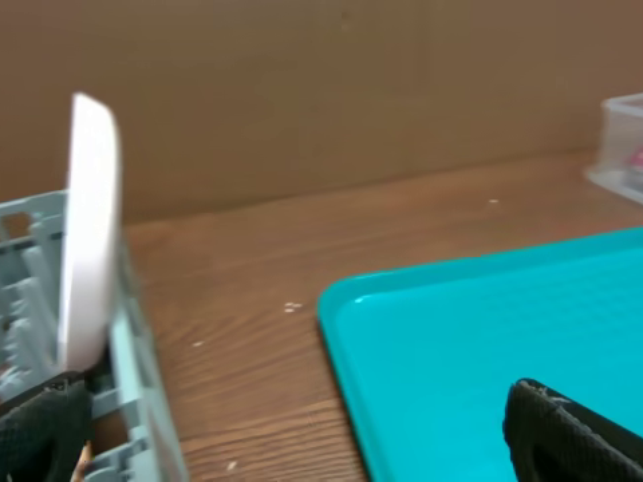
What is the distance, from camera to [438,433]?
28.0cm

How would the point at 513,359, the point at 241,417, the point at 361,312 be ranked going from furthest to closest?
the point at 361,312, the point at 513,359, the point at 241,417

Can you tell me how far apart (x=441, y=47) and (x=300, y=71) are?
0.193 meters

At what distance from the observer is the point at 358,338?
36.1 centimetres

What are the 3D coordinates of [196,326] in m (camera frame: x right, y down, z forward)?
(-0.115, 0.078, 0.393)

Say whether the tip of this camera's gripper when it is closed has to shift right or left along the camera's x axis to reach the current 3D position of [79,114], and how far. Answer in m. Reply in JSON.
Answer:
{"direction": "left", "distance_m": 0.127}

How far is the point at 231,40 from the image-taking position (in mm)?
521

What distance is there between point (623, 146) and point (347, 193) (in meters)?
0.356

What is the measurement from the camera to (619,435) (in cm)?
7.0

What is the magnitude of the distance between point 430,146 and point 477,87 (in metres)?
0.102

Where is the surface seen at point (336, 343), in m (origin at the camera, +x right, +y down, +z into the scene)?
(0.012, 0.082, 0.350)

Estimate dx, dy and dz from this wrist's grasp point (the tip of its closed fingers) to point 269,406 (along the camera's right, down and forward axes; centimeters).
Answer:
(-3.1, 8.4, 21.3)

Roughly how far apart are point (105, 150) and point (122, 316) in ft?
0.300

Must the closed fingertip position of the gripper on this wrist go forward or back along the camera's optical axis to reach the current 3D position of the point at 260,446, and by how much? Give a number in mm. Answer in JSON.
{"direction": "forward", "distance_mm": 185}

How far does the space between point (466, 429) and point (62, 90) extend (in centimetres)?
55.3

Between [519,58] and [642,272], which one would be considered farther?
[519,58]

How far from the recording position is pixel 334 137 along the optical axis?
0.609 metres

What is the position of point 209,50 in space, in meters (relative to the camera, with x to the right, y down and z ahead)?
(-0.136, -0.231, 0.520)

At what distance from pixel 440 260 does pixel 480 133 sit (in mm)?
293

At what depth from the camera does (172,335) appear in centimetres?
38.3

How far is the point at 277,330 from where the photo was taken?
14.96 inches

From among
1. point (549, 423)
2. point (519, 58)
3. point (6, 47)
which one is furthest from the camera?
point (519, 58)

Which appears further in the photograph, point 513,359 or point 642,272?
point 642,272

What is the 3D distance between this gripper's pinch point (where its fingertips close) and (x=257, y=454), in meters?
0.209

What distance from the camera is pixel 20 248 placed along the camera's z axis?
0.423 meters

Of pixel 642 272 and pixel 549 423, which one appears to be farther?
pixel 642 272

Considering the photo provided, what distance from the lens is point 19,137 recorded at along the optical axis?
51.9cm
